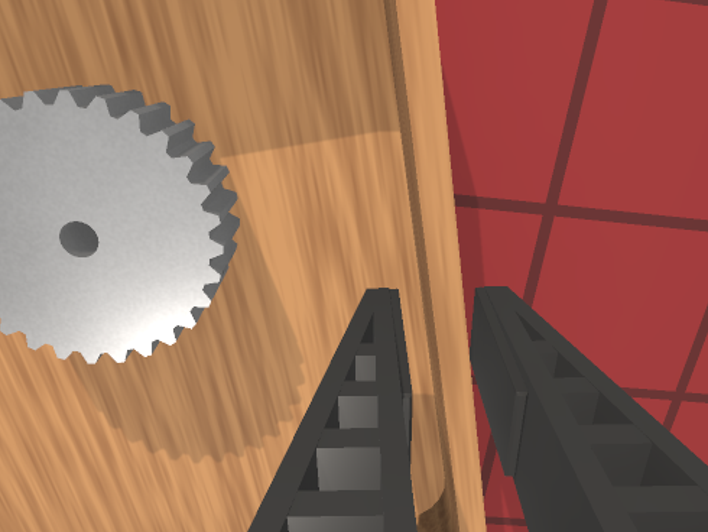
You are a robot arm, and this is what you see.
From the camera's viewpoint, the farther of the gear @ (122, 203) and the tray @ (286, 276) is the tray.
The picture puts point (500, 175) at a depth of 11.4 centimeters.
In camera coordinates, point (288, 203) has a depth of 11.2 centimeters.
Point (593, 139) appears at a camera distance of 11.2 centimeters.
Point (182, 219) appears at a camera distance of 9.5 centimeters.
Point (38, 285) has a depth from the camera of 9.8 centimeters.
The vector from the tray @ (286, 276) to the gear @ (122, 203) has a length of 3.7 centimeters.
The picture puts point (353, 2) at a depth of 9.9 centimeters.
